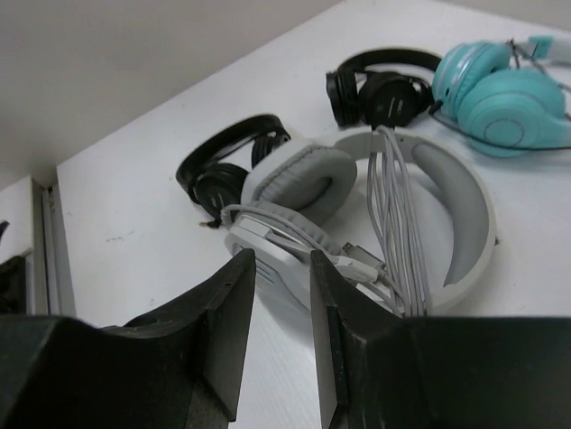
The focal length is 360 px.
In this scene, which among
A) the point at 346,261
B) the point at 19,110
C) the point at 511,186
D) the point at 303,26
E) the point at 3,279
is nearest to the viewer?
the point at 346,261

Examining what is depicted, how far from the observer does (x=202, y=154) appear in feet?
1.597

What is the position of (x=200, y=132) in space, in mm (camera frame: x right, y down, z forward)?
(-130, -126, 546)

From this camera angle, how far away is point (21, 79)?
0.516 m

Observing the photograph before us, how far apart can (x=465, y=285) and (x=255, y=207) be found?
0.163 m

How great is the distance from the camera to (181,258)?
15.74 inches

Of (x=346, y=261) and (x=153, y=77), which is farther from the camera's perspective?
(x=153, y=77)

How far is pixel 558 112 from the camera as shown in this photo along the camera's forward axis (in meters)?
0.304

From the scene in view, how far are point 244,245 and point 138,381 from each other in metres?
0.220

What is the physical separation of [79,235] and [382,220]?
396 mm

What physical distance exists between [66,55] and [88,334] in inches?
24.60

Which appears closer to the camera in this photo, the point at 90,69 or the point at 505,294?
the point at 505,294

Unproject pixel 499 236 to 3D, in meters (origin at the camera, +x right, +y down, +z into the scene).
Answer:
(0.189, 0.019, 0.306)

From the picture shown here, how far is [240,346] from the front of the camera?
111 mm

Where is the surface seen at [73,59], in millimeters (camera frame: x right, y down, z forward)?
(-317, -232, 531)

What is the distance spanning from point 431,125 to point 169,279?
13.67 inches

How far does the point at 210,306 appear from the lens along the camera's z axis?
85 mm

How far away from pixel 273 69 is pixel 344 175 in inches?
13.84

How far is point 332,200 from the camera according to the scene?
1.166ft

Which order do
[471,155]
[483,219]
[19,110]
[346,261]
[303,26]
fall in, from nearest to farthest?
[346,261] → [483,219] → [471,155] → [19,110] → [303,26]

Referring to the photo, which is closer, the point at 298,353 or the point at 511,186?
the point at 298,353

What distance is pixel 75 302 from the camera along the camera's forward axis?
0.409 meters

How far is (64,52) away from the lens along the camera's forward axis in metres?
0.521
